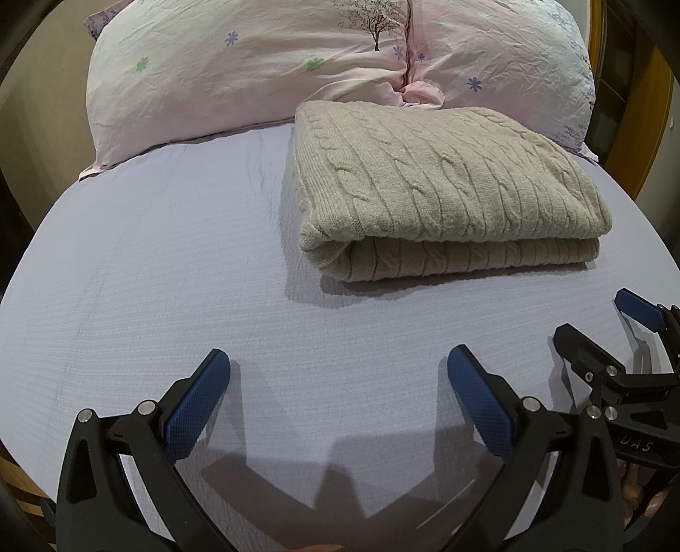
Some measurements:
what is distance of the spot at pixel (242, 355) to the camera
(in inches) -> approximately 4.3in
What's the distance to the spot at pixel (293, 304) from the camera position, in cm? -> approximately 12.7cm
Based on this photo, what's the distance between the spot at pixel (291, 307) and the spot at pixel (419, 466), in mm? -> approximately 94mm
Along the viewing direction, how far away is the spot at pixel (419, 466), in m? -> approximately 0.080m
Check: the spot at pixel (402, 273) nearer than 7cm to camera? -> no
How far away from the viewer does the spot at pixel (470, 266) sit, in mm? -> approximately 133mm
